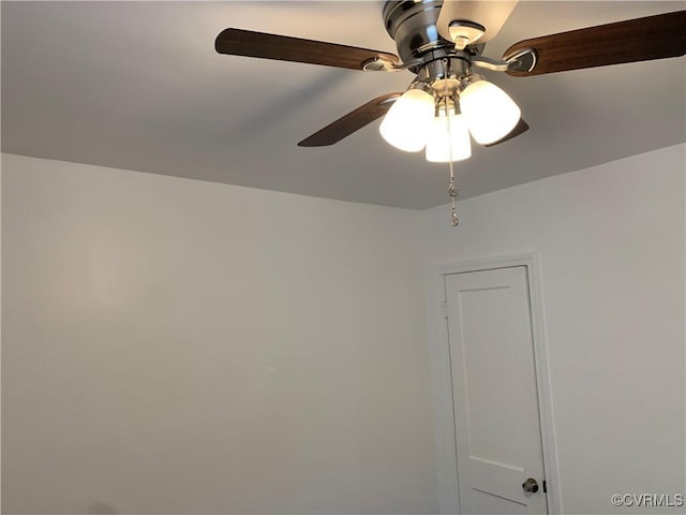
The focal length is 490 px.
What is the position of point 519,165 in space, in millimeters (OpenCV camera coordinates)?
(818, -425, 2277)

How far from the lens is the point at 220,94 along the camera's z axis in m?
1.45

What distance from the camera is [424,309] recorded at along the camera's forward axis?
313 cm

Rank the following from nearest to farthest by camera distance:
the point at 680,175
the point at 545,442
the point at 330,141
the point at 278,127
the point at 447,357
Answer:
1. the point at 330,141
2. the point at 278,127
3. the point at 680,175
4. the point at 545,442
5. the point at 447,357

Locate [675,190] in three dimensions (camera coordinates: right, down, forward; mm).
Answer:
(1400, -282, 2064)

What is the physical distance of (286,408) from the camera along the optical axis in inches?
97.6

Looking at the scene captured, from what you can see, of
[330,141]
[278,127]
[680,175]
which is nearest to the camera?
[330,141]

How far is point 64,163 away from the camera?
2020mm

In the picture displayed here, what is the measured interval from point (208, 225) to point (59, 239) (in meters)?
0.63

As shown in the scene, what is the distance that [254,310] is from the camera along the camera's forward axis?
2451mm

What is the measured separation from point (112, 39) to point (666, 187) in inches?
84.5

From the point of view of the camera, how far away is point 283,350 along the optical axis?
2.51 m

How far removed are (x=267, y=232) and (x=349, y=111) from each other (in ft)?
3.66

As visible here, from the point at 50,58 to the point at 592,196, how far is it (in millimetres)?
2220

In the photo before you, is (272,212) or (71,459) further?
(272,212)

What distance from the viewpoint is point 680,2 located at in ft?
3.55

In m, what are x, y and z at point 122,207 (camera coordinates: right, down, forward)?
(-0.96, -0.22, 2.14)

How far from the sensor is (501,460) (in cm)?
267

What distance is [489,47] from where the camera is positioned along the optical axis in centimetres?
124

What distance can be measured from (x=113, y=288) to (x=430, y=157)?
1.53 metres

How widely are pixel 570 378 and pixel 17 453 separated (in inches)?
93.5

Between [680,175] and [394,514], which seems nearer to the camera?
[680,175]

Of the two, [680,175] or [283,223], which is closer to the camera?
[680,175]
